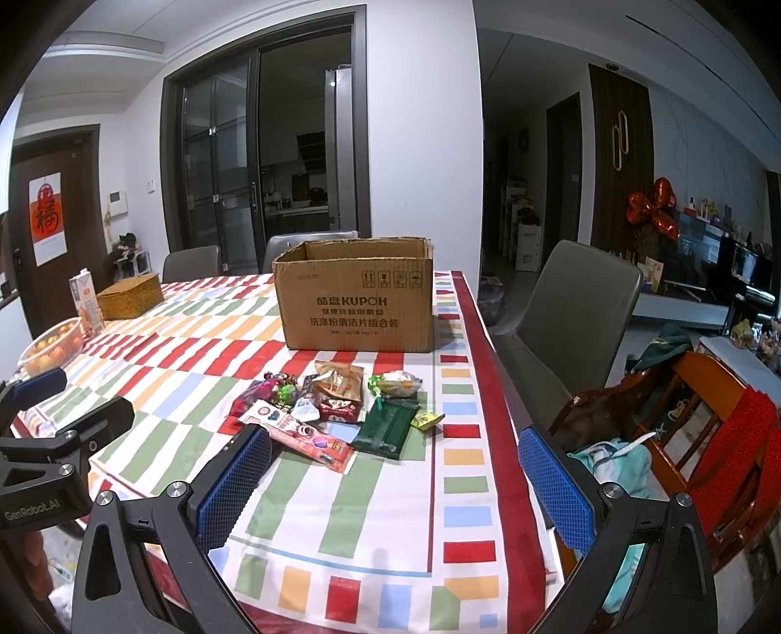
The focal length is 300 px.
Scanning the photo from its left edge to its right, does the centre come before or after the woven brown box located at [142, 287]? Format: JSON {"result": "after"}
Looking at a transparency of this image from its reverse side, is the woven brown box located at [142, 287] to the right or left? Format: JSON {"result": "right"}
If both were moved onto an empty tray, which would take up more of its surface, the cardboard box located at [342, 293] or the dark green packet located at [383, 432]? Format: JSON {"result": "the cardboard box"}
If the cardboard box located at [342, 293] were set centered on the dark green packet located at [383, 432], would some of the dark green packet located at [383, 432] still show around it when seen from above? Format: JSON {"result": "no"}
